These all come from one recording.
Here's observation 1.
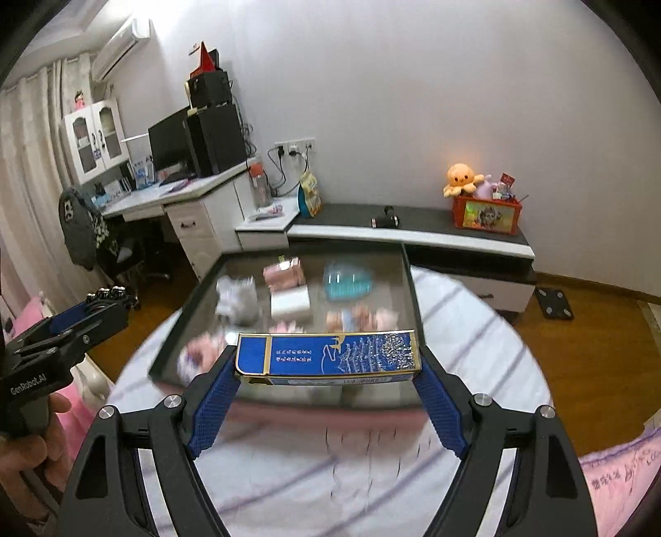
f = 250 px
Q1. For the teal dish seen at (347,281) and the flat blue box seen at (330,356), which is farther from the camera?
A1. the teal dish

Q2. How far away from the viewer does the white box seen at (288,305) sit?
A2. around 0.31 metres

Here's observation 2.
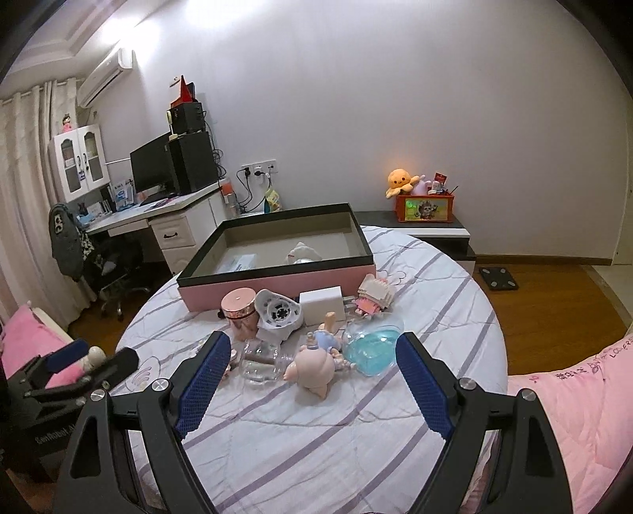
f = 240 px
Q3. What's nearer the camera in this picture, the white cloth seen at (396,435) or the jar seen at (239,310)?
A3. the white cloth

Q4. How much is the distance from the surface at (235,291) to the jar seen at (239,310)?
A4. around 0.04 metres

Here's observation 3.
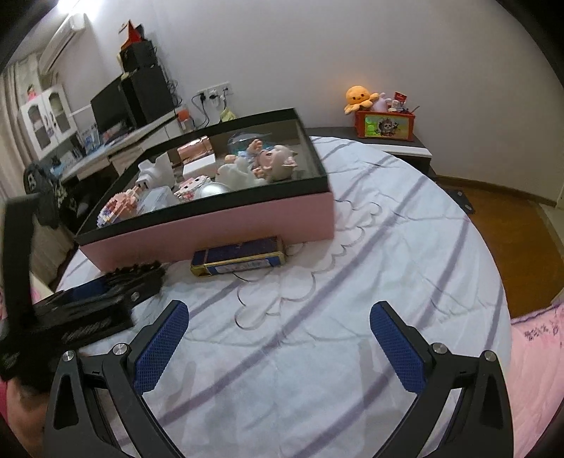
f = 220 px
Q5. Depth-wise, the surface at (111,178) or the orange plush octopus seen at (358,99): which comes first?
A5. the orange plush octopus seen at (358,99)

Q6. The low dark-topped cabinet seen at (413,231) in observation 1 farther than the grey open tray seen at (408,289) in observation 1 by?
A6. around 0.78 metres

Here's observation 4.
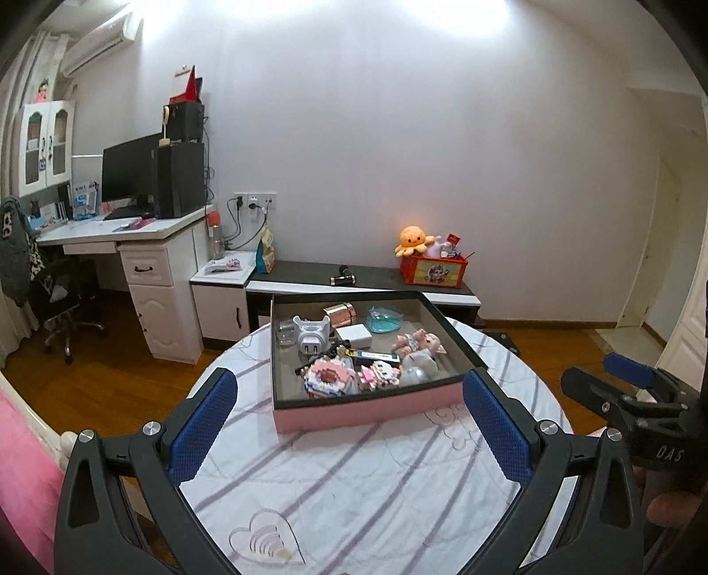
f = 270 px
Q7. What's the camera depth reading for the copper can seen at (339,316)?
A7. around 0.45 metres

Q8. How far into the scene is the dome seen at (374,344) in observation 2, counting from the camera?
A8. around 0.25 metres

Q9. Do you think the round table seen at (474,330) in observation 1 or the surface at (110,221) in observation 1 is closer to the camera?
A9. the round table seen at (474,330) in observation 1

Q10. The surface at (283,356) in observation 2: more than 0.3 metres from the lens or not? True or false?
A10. false

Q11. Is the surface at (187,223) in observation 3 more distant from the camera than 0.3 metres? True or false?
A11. false

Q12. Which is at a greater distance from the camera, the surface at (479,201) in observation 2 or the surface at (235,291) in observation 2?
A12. the surface at (479,201) in observation 2

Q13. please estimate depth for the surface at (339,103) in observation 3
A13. around 1.08 metres

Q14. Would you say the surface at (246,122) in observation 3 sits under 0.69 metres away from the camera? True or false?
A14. true

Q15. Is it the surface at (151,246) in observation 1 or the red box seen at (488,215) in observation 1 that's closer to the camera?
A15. the red box seen at (488,215) in observation 1

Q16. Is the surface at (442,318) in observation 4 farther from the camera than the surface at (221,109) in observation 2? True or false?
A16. false

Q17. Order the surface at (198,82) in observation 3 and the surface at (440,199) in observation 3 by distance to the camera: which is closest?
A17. the surface at (440,199) in observation 3

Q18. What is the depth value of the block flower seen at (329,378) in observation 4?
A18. around 0.30 metres

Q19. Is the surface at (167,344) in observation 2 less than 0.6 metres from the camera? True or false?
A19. true

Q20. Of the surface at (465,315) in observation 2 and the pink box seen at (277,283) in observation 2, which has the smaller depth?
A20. the surface at (465,315) in observation 2

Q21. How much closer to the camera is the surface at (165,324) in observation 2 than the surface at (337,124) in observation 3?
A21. 0.86 metres

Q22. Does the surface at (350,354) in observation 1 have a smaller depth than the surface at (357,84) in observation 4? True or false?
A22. true

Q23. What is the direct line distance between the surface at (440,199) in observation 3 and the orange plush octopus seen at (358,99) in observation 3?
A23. around 1.02 metres

